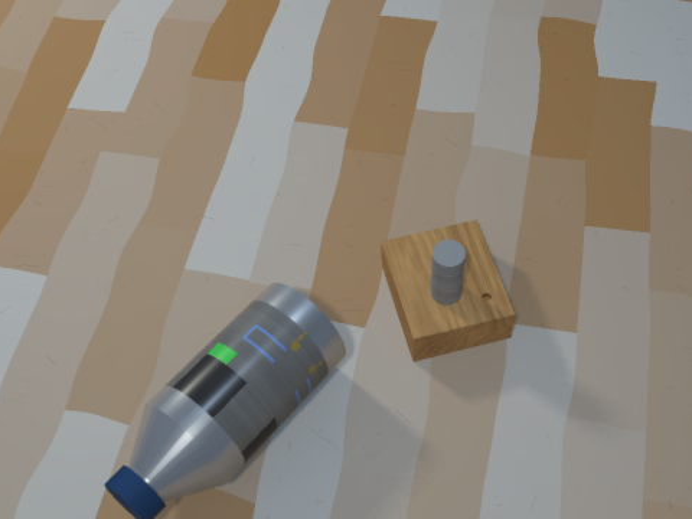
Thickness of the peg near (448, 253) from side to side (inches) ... 0.7
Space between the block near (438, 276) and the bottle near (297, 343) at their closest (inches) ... 1.5
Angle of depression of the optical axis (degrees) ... 55
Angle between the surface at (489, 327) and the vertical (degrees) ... 1
